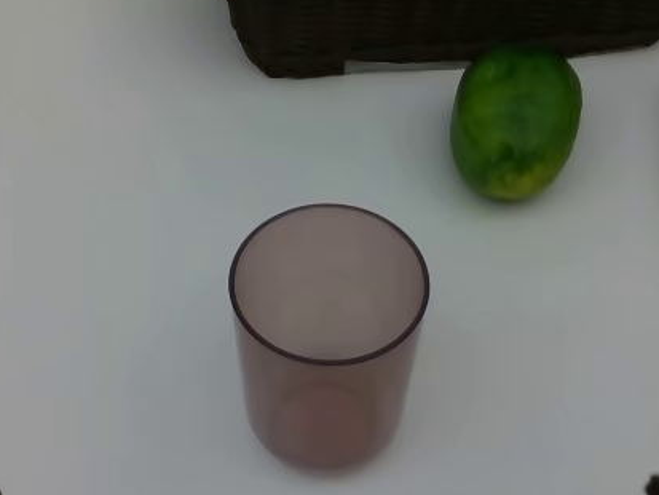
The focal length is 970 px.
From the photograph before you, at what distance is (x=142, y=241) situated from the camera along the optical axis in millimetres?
475

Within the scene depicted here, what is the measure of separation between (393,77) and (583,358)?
0.648 feet

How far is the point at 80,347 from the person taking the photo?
1.434 ft

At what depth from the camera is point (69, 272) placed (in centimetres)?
46.3

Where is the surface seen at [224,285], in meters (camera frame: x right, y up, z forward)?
(-0.050, -0.018, 0.461)

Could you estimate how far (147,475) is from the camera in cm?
40.0

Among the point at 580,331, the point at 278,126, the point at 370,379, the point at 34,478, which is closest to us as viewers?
the point at 370,379

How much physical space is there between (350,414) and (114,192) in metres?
0.202

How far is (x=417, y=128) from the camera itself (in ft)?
1.726

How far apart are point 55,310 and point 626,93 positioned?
0.326m

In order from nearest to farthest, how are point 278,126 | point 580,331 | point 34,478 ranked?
1. point 34,478
2. point 580,331
3. point 278,126

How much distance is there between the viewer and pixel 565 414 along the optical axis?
0.423 m

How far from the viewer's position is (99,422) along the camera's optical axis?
415 millimetres

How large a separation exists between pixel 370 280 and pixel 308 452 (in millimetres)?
73

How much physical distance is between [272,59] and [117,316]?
0.175 meters

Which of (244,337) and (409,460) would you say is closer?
(244,337)

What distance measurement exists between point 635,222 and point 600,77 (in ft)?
0.341

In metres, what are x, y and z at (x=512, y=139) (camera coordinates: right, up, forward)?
(0.084, 0.049, 0.452)

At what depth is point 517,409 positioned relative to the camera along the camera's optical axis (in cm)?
42.4

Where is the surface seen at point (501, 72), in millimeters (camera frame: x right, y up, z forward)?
(81, 82, 466)

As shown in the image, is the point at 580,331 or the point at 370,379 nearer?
the point at 370,379

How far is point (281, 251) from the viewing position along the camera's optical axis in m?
0.365
